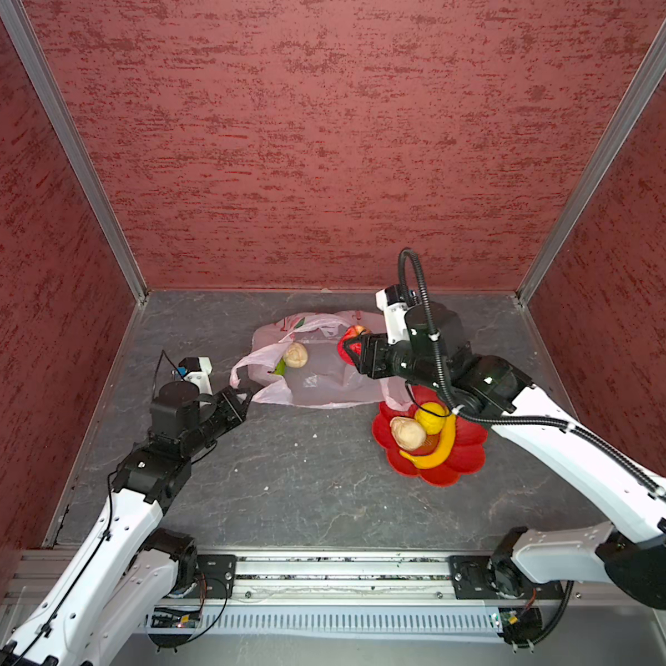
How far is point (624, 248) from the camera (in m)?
0.89
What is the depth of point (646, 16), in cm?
73.9
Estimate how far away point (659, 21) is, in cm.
74.1
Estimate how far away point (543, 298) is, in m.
1.19
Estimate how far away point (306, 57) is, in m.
0.77
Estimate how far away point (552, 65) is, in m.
0.79
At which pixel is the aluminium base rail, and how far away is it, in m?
(258, 576), 0.768 m
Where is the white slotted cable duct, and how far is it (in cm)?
(484, 618), 72.3 cm
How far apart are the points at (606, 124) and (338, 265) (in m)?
0.70
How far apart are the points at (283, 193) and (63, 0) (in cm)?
53.0
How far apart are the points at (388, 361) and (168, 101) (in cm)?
70.8
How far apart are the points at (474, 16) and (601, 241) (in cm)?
57.5
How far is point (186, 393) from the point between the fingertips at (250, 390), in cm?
20.2
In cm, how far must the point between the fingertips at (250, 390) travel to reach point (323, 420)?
25.6
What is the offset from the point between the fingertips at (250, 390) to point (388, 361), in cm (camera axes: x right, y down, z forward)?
23.9, -7.0, -15.3
